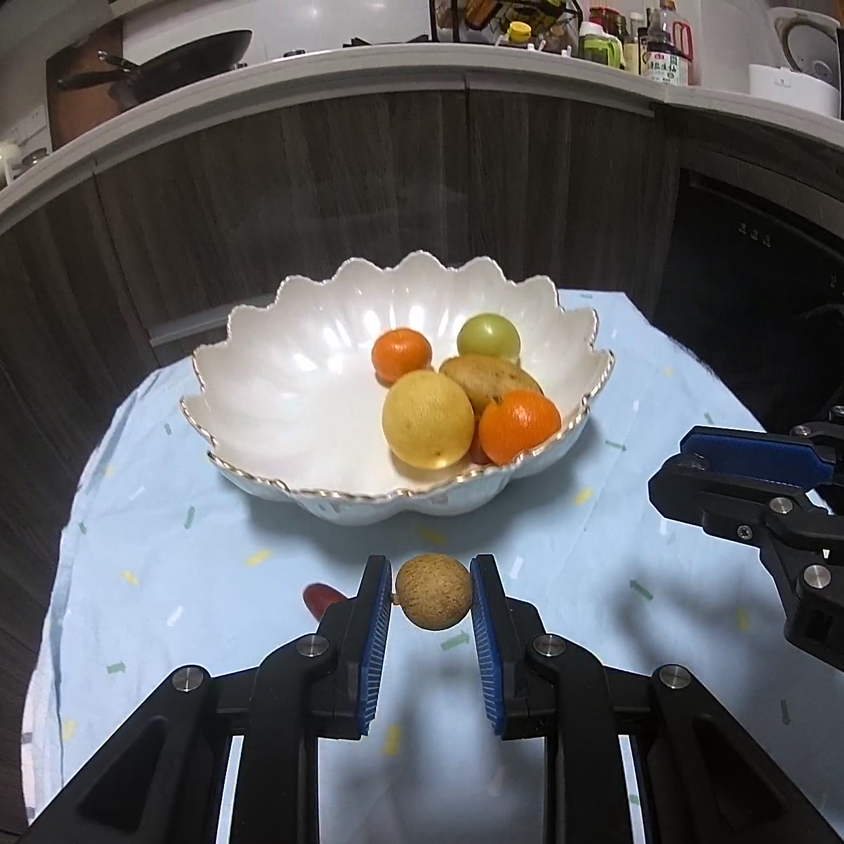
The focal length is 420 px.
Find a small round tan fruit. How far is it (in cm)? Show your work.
Pixel: (432, 583)
Edges: (433, 554), (433, 630)
Apparent span = 630 - 554 = 76 px
Physical span: about 2.1 cm
Distance = focal length * physical span / apparent span = 420 * 2.1 / 76 = 11.6 cm
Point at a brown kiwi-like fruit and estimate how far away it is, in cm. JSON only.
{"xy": [485, 378], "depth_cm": 26.4}
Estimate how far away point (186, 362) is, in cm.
37.3
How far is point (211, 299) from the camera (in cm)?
59.0
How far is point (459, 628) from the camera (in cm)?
19.2
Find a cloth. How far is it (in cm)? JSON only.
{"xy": [180, 568], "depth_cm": 21.3}
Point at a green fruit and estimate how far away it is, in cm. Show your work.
Pixel: (485, 335)
Edges: (460, 331), (520, 339)
Apparent span = sqrt((520 - 460)^2 + (339 - 331)^2) = 61 px
Physical span: about 4.5 cm
Distance = focal length * physical span / apparent span = 420 * 4.5 / 61 = 31.0 cm
